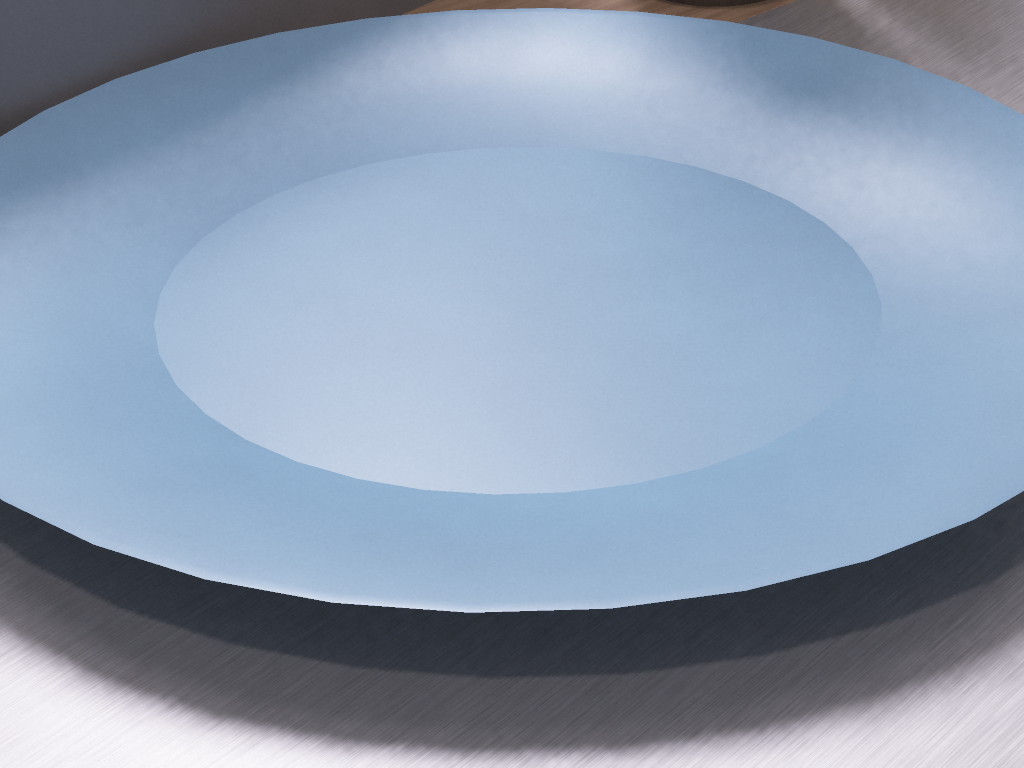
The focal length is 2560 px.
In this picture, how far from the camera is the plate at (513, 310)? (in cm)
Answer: 54.3 centimeters
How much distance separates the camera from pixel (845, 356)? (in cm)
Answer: 52.4 centimeters
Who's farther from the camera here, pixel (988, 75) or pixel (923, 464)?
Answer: Pixel (988, 75)
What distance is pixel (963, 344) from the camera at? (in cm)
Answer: 51.6 centimeters
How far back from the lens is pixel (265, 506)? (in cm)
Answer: 46.5 centimeters
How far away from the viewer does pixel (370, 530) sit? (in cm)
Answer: 45.7 centimeters
